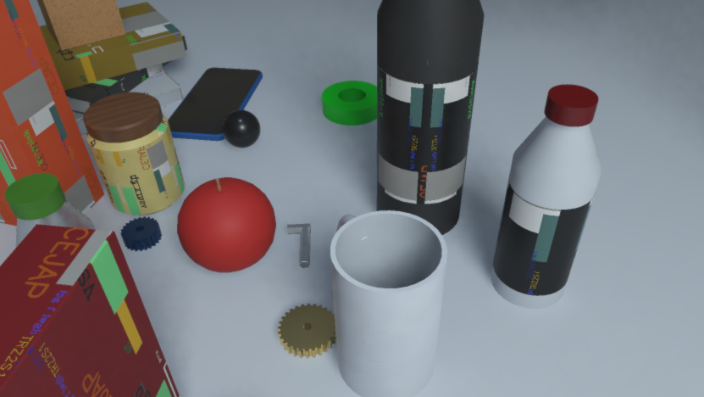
Is the phone at 213,103 less than 100 cm out from the lens? Answer yes or no.
Yes

What's the straight distance from the phone at 213,103 over to the jar at 134,153 in cm?
20.4

Determine whether the jar at 134,153 is positioned at a distance of less than 61 cm from the camera. Answer yes or no.
Yes

How far is pixel 458,164 located from the hex key at 303,242 in cm?
14.5

Judging from the image, how far is pixel 88,42 from pixel 51,138 in cm?
22.7

Estimate how far from the lens the hex key at 303,242 is. Report lengths in cm.
48.8

